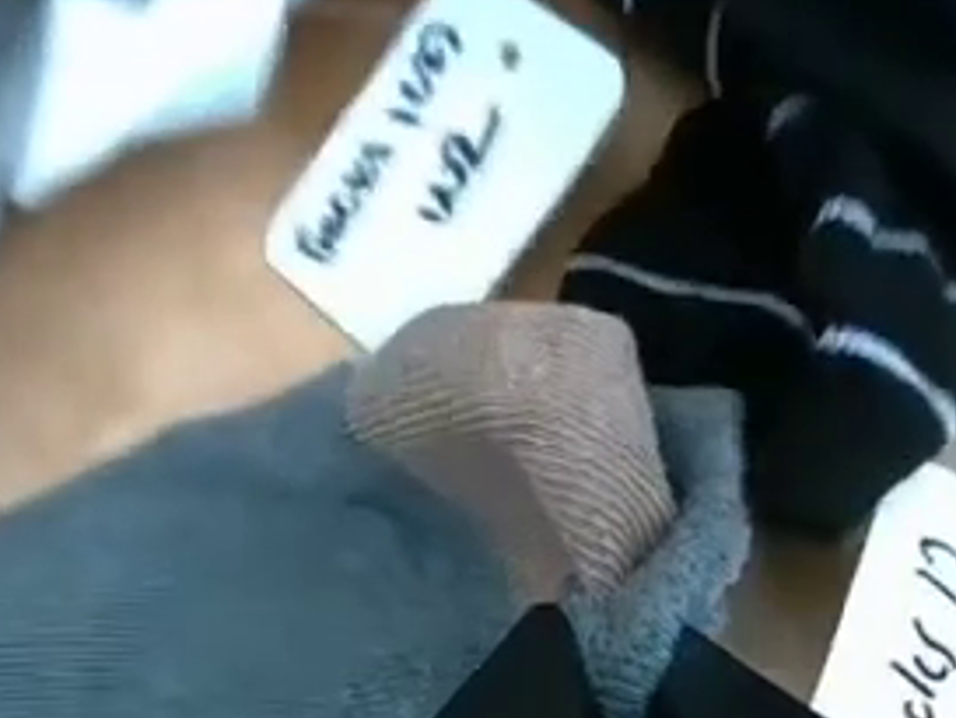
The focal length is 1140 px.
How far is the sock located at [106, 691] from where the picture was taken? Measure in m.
0.138 metres, roughly.
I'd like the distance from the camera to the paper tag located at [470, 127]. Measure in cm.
It's 15.5 centimetres away.
